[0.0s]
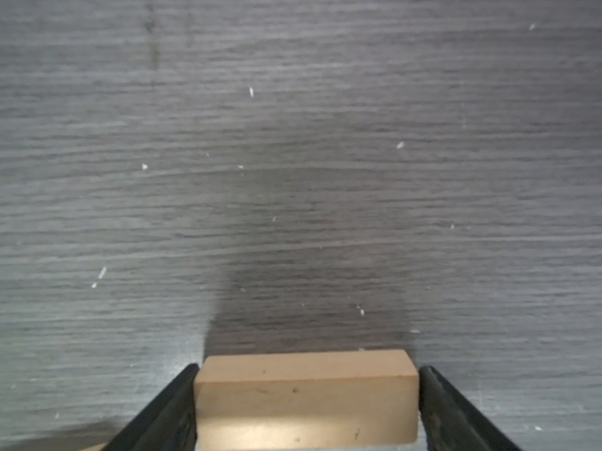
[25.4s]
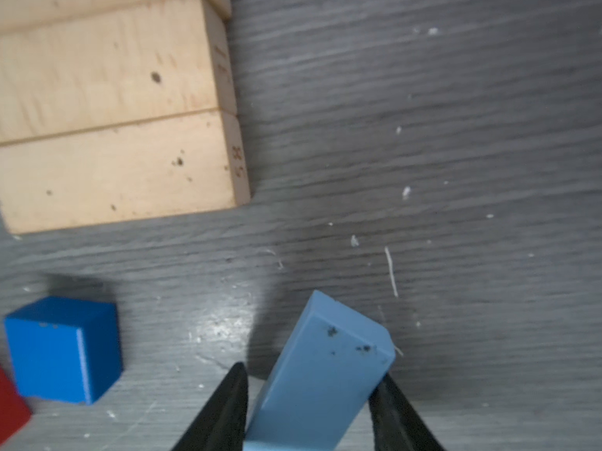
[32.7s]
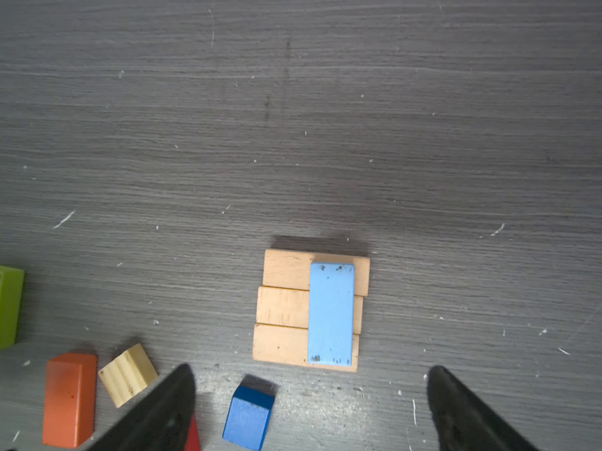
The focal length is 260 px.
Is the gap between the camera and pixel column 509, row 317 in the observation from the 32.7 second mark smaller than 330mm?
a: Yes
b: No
a: Yes
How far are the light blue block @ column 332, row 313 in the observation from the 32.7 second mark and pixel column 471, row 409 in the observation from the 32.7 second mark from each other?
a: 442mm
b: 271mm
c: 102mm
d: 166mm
c: 102mm
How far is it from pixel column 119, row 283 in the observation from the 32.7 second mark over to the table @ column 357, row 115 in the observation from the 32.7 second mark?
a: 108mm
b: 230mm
b: 230mm
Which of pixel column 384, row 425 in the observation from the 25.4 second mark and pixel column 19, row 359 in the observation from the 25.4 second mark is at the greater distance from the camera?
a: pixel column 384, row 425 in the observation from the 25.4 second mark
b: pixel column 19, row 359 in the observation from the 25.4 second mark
b: pixel column 19, row 359 in the observation from the 25.4 second mark
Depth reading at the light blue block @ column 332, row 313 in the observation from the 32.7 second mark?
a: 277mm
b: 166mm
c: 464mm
b: 166mm
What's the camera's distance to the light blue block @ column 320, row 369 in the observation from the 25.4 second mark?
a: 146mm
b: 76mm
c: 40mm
b: 76mm
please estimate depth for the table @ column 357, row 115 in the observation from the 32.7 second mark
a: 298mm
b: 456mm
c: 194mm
c: 194mm
